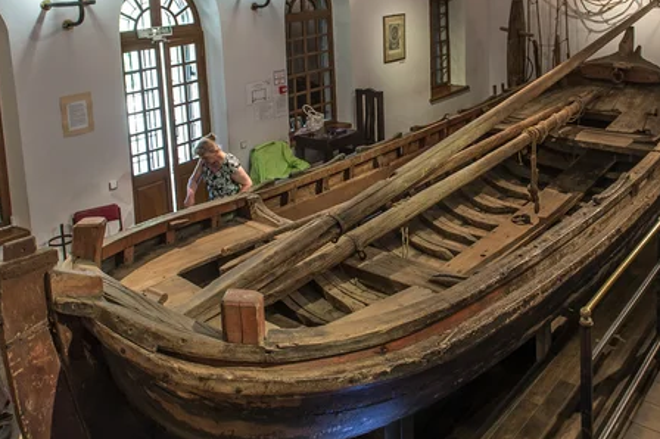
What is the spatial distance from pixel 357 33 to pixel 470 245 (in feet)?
18.0

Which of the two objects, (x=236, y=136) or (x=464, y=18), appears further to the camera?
(x=464, y=18)

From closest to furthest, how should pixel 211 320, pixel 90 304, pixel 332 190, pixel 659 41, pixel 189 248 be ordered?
1. pixel 90 304
2. pixel 211 320
3. pixel 189 248
4. pixel 332 190
5. pixel 659 41

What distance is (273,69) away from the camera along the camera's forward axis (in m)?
8.96

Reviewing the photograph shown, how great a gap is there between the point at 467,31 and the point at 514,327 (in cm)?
914

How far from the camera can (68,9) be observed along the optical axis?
22.8 ft

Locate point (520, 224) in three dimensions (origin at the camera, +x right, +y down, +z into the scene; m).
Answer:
(1.26, 0.03, 5.40)

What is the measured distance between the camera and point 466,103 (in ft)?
41.1

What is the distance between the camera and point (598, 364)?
493 centimetres

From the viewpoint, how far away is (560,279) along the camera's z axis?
13.8 ft

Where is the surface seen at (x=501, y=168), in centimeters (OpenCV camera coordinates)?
(139, -41, 663)

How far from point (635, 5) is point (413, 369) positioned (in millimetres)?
9551

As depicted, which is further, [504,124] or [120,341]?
[504,124]

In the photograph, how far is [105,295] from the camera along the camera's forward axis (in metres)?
3.15

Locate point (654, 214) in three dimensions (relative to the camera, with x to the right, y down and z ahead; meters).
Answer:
(2.29, -0.04, 5.71)

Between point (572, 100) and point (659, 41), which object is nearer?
point (572, 100)

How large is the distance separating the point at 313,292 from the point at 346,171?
6.13ft

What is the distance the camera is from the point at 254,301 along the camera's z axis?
300cm

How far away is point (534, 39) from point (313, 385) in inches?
413

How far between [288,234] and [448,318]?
129cm

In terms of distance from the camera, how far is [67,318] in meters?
3.08

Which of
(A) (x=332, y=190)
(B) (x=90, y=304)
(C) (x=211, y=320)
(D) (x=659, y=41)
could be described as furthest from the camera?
(D) (x=659, y=41)

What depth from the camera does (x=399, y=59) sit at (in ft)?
35.8
